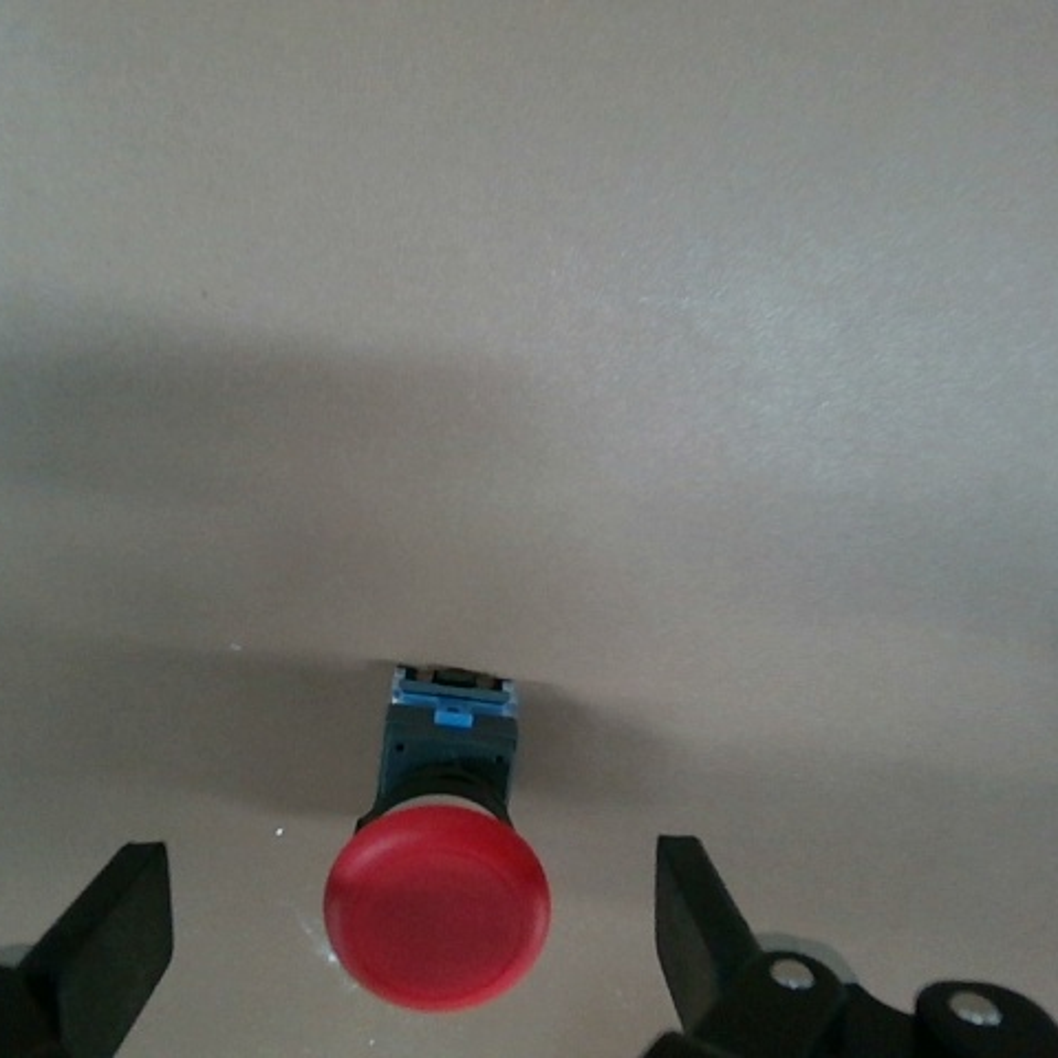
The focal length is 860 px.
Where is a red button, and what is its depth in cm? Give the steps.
Location: (435, 893)
Endpoints: (325, 909), (549, 909)
Span in the image = 549 - 325 = 224 px
Real span ≈ 4.2 cm
Distance = focal length · real span / span in the image = 860 · 4.2 / 224 = 16.1 cm
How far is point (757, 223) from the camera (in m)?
0.188
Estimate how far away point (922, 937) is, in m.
0.229
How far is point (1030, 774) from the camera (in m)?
0.218
